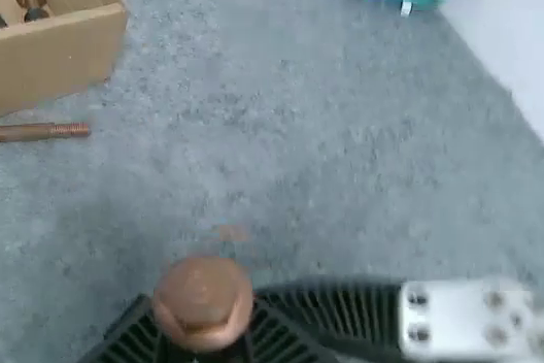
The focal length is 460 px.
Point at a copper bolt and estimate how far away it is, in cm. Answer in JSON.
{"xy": [202, 303], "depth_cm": 10.6}
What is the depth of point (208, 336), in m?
0.105
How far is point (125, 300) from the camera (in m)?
0.281
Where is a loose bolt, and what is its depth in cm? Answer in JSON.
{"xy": [24, 133], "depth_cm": 29.3}
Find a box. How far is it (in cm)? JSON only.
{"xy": [8, 64], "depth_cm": 26.6}
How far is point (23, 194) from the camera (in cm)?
28.4
